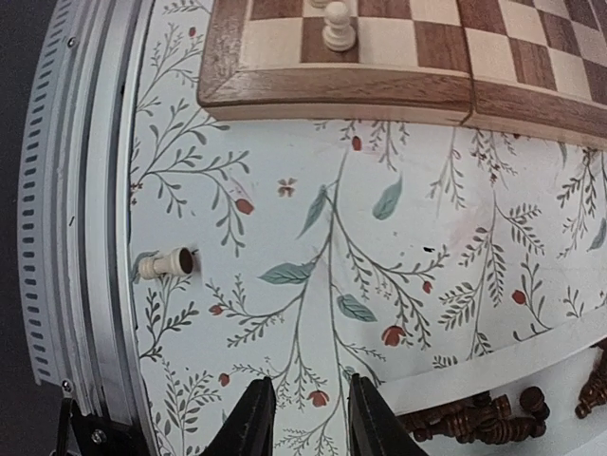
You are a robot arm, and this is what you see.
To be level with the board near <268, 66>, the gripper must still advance 4 inches.
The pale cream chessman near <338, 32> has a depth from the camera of 5 inches.
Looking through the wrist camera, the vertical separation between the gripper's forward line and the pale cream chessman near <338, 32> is 4 inches up.
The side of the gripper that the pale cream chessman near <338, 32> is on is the right.
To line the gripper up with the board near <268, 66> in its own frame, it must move 4 inches up.
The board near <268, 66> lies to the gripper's left.
